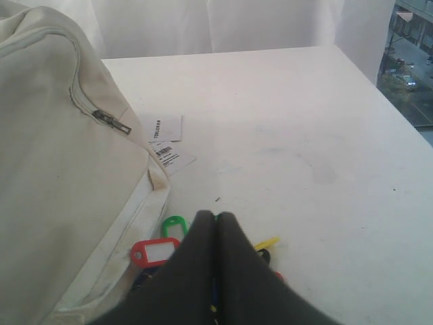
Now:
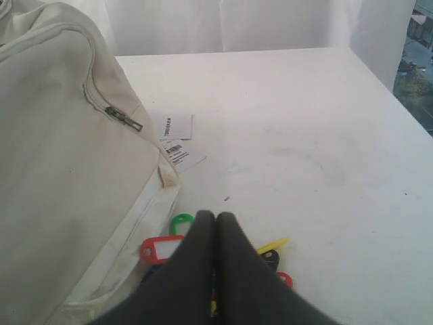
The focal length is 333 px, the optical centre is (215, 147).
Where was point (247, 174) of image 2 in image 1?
[238, 174]
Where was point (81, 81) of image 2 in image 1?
[67, 85]
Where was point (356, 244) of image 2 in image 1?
[346, 241]
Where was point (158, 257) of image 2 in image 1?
[149, 260]
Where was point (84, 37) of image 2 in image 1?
[69, 41]
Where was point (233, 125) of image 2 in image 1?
[223, 126]
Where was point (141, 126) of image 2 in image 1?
[129, 129]
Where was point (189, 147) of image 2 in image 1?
[180, 149]
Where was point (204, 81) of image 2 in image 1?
[194, 82]
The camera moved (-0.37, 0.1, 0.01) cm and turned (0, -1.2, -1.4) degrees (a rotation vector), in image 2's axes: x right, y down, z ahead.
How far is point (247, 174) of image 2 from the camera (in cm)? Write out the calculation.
Same point in image 1: (238, 174)
Lens distortion: small
Without the rotation = (238, 174) rotated by (0, 1.2, 1.4) degrees = (244, 175)
Shift in x = 244 − 247 = -3 px, too small to triangulate
Estimated depth ≈ 38.9 cm
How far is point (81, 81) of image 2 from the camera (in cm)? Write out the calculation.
Same point in image 1: (67, 85)
Lens distortion: small
Without the rotation = (67, 85) rotated by (0, 1.2, 1.4) degrees = (77, 82)
Shift in x = 77 − 81 = -4 px, too small to triangulate
Estimated depth ≈ 30.8 cm
